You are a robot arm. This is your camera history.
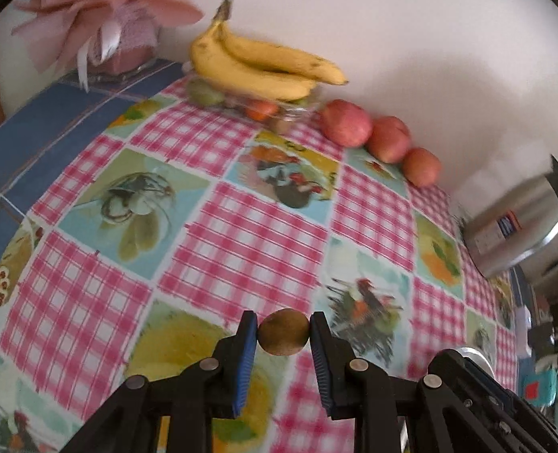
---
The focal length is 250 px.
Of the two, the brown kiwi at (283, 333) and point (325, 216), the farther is point (325, 216).
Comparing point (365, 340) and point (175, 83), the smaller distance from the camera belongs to point (365, 340).
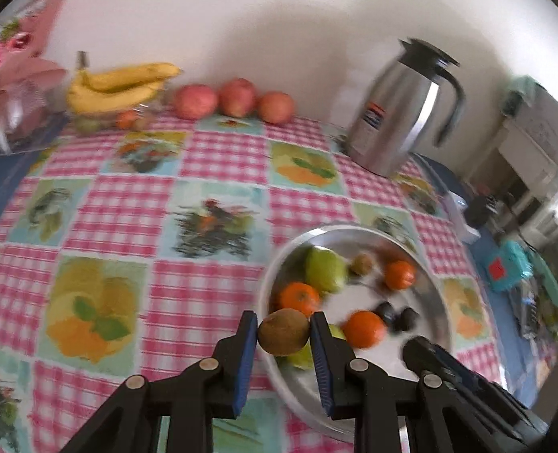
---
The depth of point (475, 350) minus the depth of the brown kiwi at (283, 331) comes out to 13.3 centimetres.
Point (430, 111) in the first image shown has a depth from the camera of 33.4 centimetres.
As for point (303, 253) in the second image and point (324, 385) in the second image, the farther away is point (303, 253) in the second image.
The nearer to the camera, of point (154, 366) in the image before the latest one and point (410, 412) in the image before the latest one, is point (410, 412) in the image before the latest one.
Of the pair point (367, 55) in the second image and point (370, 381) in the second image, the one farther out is point (367, 55) in the second image.
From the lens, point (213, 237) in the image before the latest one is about 20.8 centimetres away.
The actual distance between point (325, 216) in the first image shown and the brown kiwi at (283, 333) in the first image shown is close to 17.3 centimetres.
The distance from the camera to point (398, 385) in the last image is 6.4 centimetres.
